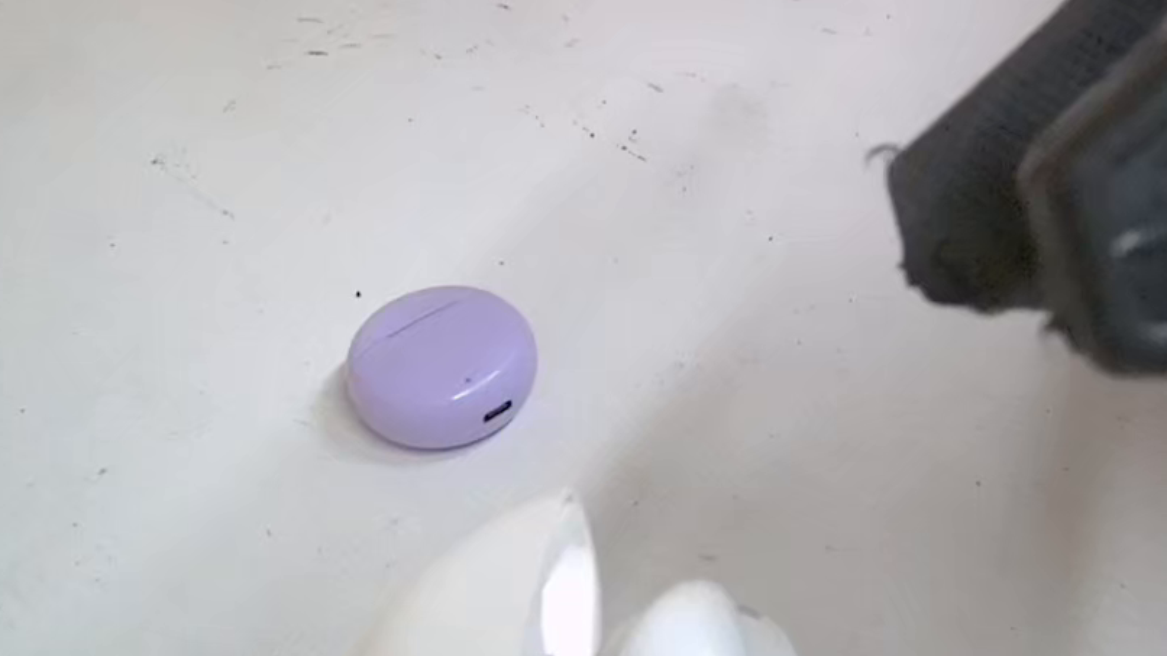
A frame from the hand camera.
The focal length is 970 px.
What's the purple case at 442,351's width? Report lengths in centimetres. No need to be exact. around 5 centimetres
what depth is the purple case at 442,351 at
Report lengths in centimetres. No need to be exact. around 25 centimetres
